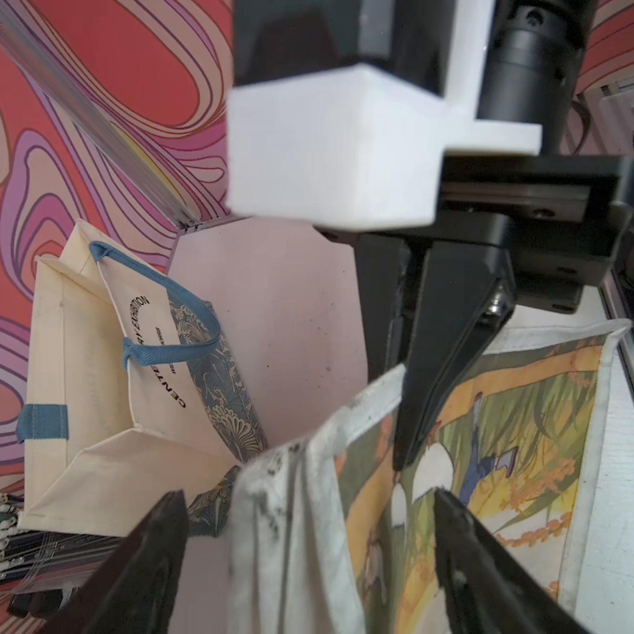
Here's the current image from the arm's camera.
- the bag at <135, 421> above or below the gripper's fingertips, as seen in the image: above
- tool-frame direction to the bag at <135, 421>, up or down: down
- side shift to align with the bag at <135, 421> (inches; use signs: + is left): +5
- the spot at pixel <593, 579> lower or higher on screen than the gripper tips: lower
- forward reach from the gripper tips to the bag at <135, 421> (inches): 5
